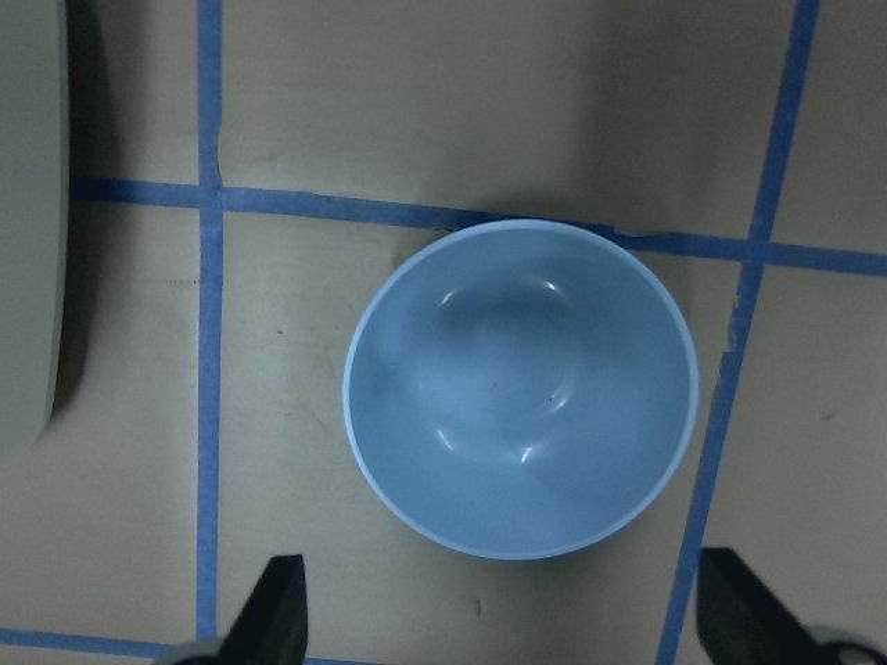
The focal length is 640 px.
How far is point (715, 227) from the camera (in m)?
0.280
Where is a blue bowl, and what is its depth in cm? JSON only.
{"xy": [521, 387], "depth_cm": 29.6}
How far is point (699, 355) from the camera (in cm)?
29.7
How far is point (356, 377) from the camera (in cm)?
24.4
